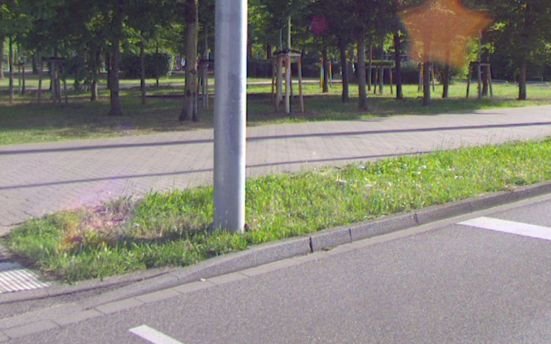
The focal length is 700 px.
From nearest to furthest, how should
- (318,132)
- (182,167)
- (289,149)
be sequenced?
(182,167) → (289,149) → (318,132)

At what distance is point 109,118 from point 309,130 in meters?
4.62

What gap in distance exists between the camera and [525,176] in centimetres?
899

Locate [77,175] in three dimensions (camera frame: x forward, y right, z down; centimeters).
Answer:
(804, -229, 4)

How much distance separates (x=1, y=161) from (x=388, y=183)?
4811 mm

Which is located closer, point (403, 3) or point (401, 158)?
point (401, 158)

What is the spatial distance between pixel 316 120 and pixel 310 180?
6.53 metres

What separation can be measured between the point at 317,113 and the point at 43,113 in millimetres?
6415

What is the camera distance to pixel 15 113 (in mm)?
15995

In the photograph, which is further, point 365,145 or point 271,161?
point 365,145

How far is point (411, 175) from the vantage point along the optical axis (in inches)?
346

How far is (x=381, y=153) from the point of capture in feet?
34.1

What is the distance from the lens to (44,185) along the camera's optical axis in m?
7.47

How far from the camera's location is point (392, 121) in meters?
14.7

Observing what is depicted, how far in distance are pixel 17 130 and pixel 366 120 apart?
699 centimetres

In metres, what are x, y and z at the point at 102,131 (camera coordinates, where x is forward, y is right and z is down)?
(12.06, -3.03, -0.67)

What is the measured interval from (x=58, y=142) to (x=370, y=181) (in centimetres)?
486

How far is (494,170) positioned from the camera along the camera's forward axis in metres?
9.67

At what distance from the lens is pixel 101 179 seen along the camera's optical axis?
788cm

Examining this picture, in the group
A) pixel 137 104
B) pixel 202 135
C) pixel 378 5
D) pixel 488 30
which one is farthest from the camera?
pixel 488 30

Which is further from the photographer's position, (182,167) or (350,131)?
(350,131)

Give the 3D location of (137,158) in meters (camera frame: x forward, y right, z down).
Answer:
(9.15, -1.82, -0.16)

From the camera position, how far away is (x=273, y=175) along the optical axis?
8154 mm
